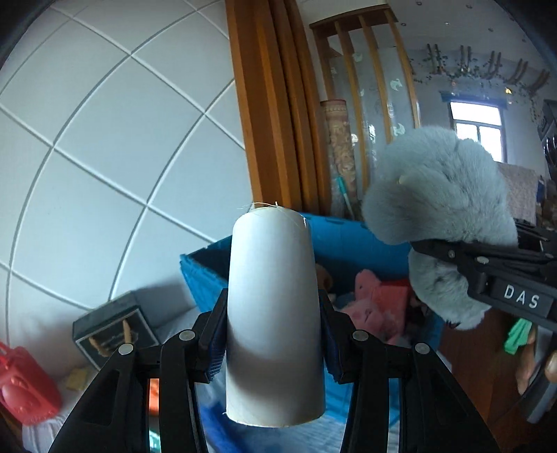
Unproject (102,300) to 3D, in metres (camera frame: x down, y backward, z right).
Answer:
(0.217, -0.545, -0.600)

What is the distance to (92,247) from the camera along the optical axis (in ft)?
1.675

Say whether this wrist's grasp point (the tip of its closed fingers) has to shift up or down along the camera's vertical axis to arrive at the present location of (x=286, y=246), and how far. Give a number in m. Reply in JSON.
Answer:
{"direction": "up", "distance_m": 0.031}

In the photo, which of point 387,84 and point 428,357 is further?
point 387,84

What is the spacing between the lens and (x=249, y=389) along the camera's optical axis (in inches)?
2.80

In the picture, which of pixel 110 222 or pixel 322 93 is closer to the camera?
pixel 110 222

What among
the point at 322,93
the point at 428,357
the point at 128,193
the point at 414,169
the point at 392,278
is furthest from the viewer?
the point at 322,93

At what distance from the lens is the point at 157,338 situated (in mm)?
597

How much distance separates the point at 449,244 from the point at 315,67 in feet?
5.515

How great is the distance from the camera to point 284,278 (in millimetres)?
92

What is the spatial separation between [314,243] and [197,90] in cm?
74.8

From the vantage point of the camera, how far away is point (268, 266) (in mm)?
94

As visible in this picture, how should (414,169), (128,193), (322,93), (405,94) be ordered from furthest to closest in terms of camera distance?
(322,93), (405,94), (128,193), (414,169)

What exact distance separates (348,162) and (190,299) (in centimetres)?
118.5

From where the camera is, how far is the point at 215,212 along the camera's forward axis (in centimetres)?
85.1

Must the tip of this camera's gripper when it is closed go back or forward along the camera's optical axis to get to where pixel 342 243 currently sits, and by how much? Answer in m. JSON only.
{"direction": "forward", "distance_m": 0.485}

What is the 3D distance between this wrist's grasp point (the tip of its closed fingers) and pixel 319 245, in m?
0.569

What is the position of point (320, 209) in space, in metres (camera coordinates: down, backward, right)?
(-0.158, -1.169, 0.256)

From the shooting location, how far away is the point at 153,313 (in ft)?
2.295

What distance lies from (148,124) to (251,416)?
0.816 metres

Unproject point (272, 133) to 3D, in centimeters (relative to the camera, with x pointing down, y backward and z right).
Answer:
(-44.9, -85.2, -0.8)

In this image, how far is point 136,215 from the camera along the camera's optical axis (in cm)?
61.7

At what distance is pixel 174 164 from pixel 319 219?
1.780 feet

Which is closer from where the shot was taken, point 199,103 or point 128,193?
point 128,193

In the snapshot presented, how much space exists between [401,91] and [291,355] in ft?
5.389

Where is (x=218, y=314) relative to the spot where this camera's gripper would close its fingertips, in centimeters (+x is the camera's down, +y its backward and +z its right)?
(0.0, 4.0, -2.5)

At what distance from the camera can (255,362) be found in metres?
0.076
